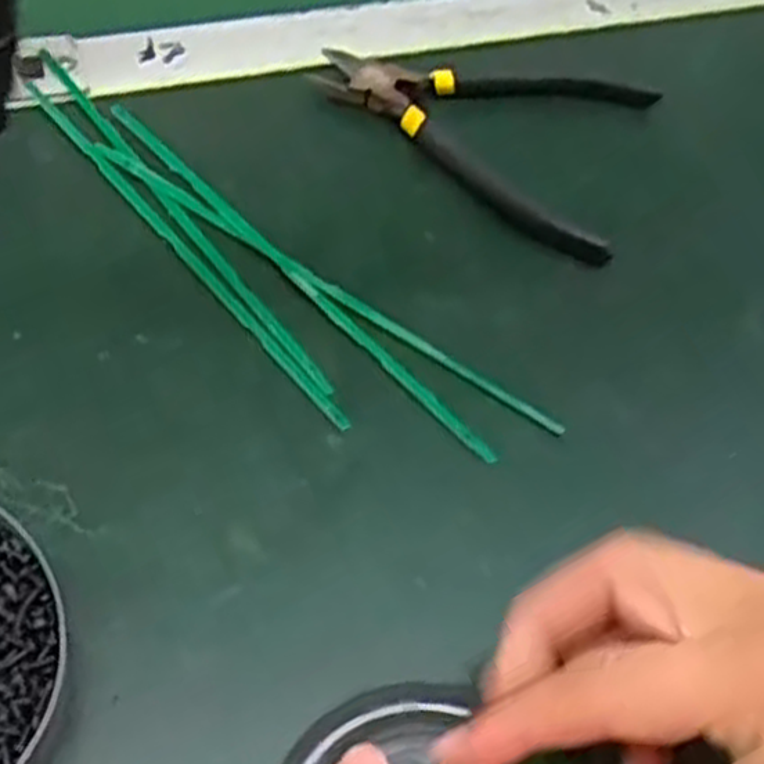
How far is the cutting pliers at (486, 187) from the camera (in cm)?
46.4
